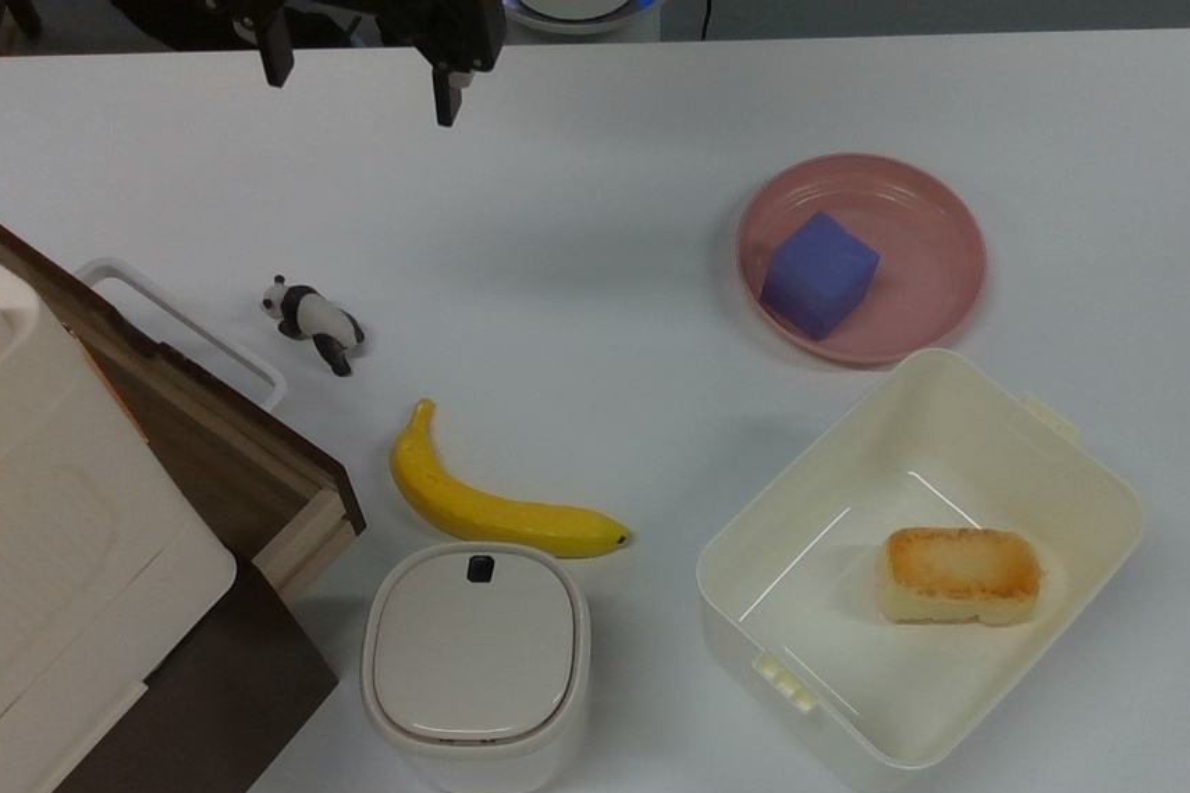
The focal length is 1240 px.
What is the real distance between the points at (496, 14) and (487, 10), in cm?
1.3
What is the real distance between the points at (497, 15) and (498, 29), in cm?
0.8
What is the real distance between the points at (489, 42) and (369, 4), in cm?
5.7
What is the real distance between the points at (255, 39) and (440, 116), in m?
0.10
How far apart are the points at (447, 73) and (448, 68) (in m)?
0.003
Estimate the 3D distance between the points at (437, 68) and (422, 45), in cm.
1.4
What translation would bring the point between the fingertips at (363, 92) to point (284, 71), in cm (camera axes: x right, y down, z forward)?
-4.1, -1.0, -0.2
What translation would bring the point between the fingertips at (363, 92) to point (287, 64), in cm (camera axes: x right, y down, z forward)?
-4.1, -1.5, 0.1
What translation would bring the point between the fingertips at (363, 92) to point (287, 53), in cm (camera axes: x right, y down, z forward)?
-4.0, -2.0, -0.3
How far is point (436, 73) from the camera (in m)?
0.62
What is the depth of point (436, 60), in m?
0.61
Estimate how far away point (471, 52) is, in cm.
59.7
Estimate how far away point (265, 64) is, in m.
0.64
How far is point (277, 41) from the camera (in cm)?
63.5
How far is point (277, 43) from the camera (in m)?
0.64
